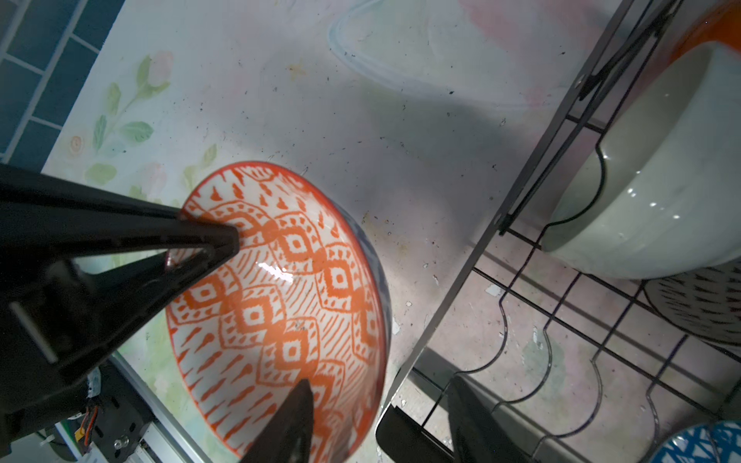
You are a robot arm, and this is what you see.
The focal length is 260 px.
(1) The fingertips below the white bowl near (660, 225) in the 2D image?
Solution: yes
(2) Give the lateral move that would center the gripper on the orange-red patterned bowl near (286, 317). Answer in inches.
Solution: 2.1in left
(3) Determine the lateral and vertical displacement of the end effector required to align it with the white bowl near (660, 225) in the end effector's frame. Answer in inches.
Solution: 4.9in right / 1.7in up
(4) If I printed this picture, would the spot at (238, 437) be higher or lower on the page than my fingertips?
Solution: lower
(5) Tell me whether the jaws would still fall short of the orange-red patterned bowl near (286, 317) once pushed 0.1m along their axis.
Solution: no
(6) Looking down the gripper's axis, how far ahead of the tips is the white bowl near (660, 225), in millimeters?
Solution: 43mm
